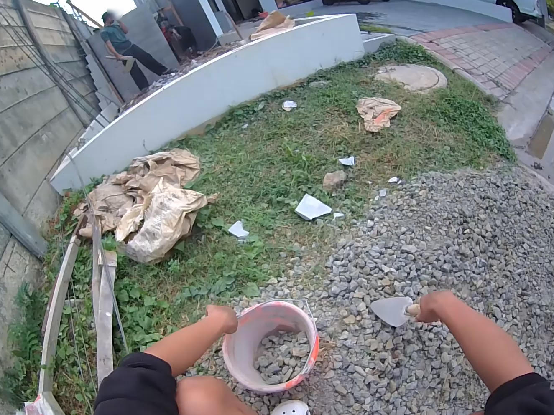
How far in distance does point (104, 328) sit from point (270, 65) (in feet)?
6.487

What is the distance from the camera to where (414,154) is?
111.5cm

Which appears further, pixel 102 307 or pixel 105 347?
pixel 102 307

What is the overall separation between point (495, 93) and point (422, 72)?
69.7 centimetres

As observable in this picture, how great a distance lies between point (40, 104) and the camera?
1.642 m

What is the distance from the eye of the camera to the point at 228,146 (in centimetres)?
160.8

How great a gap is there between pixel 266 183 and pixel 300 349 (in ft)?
2.792

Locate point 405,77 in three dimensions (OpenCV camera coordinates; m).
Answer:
(0.983, -1.014, 1.603)

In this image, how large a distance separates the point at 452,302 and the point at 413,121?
1.217 meters

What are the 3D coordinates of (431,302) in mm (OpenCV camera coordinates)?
(303, 179, 407)

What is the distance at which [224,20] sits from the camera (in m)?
4.142

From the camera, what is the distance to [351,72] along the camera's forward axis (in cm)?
189.0

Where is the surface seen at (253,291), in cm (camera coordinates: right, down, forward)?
(-8.5, 30.0, 88.3)

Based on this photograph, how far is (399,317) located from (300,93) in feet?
5.668

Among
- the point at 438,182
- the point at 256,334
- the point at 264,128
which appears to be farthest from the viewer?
the point at 264,128

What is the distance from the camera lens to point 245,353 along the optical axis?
64.8cm

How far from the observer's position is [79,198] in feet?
4.517

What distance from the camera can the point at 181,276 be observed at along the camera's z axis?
3.155 ft

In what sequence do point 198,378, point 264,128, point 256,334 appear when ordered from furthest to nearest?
point 264,128 > point 256,334 > point 198,378

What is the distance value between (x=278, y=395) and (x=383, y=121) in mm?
1392

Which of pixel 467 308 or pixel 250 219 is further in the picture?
pixel 250 219

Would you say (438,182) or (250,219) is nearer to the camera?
(438,182)

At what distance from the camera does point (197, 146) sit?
5.745 ft
